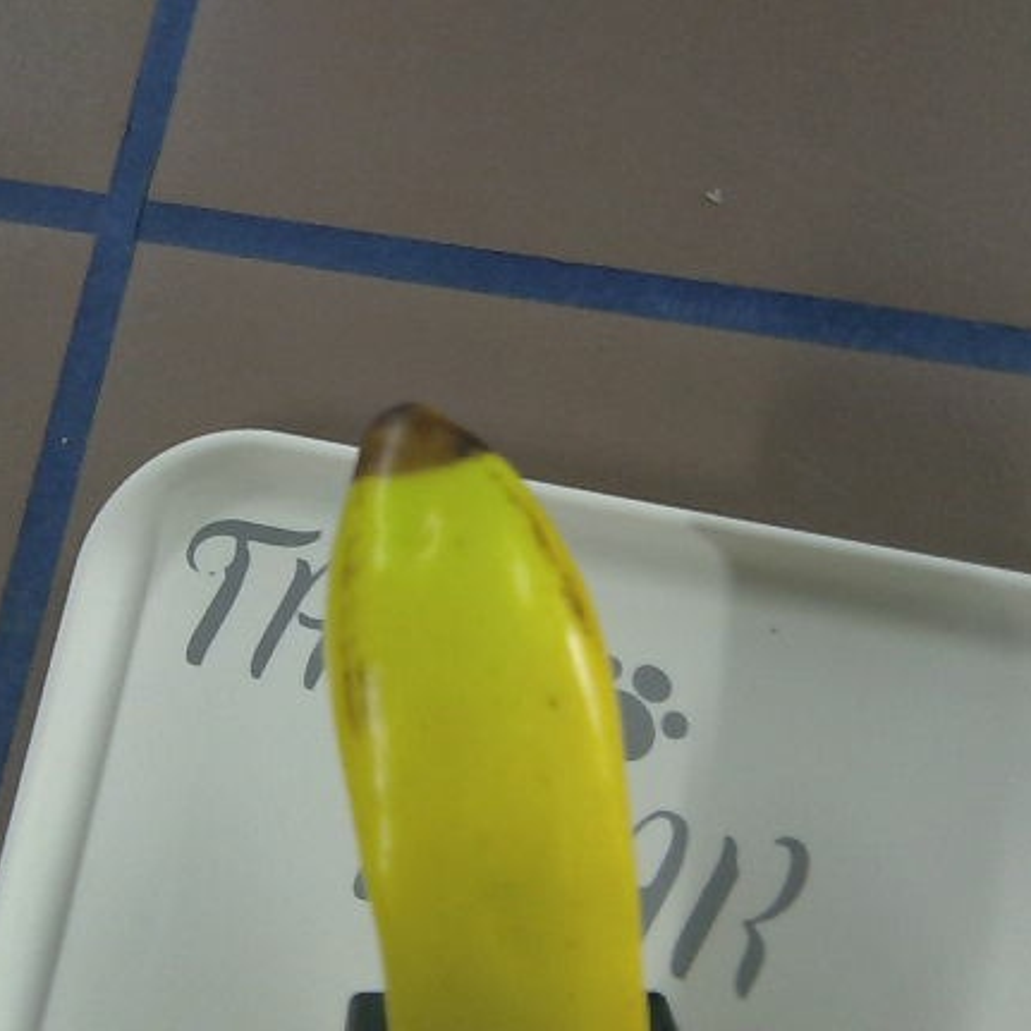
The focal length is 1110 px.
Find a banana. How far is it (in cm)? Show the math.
Location: (477, 721)
Endpoints: (341, 743), (618, 703)
Apparent size = sqrt((618 - 341)^2 + (743 - 703)^2) = 280 px
True size ≈ 3.6 cm
Depth = focal length * true size / apparent size = 1110 * 3.6 / 280 = 14.3 cm
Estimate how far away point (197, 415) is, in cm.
24.0
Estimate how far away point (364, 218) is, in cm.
24.4
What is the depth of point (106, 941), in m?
0.219
